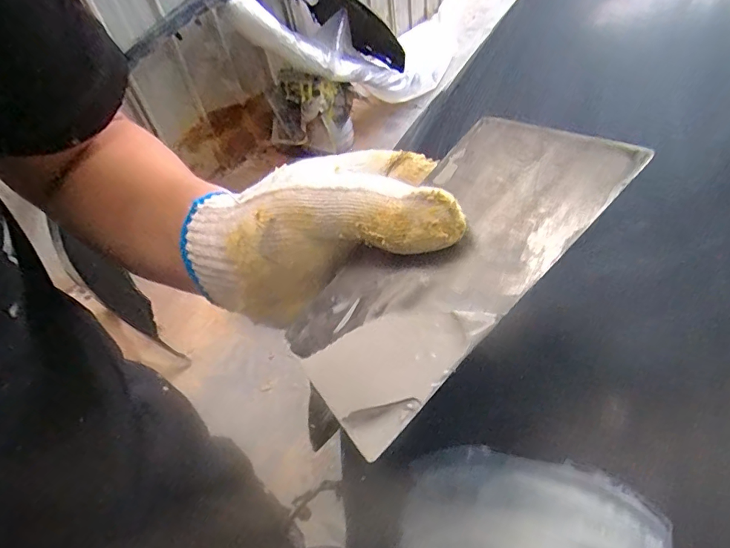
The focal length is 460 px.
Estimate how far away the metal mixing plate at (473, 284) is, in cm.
17.5
